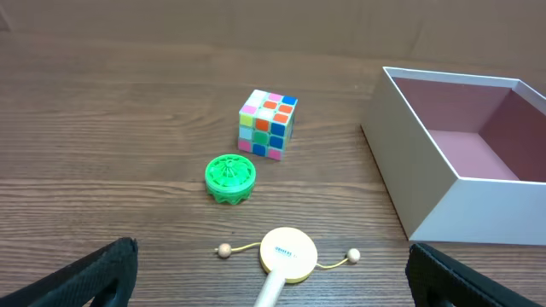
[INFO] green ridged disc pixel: (229, 177)
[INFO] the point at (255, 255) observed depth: 245 millimetres
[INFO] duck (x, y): not in view
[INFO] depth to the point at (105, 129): 346 millimetres
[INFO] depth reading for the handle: 211 millimetres
